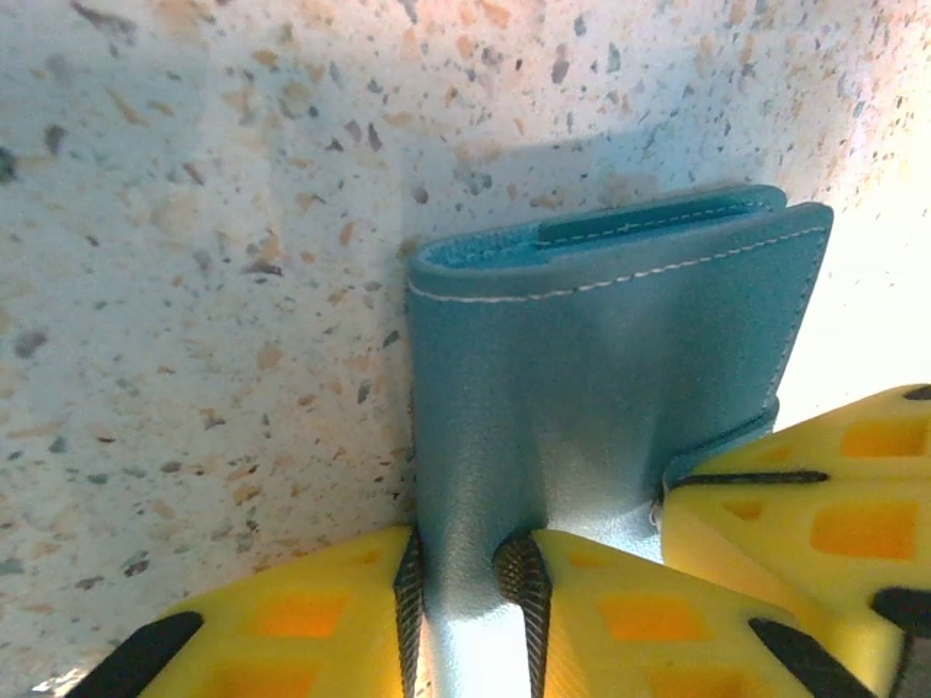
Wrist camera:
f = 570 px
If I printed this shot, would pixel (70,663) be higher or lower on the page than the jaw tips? Lower
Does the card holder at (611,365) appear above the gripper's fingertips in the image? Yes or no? Yes
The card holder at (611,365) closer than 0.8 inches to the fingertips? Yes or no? No
